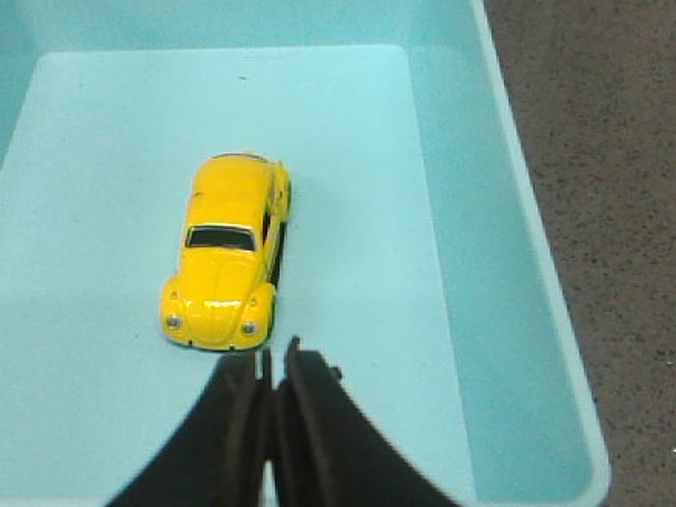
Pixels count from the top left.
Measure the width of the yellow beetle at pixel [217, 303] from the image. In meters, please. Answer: Roughly 0.044 meters.
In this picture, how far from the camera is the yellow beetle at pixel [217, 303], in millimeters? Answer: About 304 millimeters from the camera.
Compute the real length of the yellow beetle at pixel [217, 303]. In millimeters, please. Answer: It comes to about 89 millimeters.
